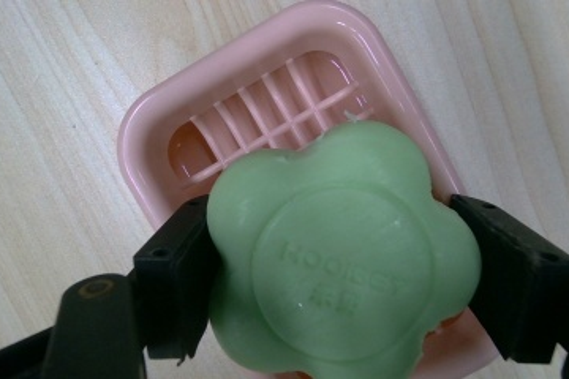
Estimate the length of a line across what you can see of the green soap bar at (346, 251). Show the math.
Actual size ≈ 5.4 cm
Edge pixels: (221, 255), (476, 247)
Apparent size = √((476 − 221)² + (255 − 247)²) = 255 px
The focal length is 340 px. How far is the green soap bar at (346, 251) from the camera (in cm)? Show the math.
Distance from the camera = focal length × actual size ÷ apparent size = 340 × 5.4 ÷ 255 = 7.2 cm
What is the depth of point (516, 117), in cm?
12.6
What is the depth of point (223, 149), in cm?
12.2
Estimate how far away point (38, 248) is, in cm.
13.4
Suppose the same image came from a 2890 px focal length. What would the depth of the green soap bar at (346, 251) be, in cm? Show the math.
Distance from the camera = focal length × actual size ÷ apparent size = 2890 × 5.4 ÷ 255 = 61.2 cm
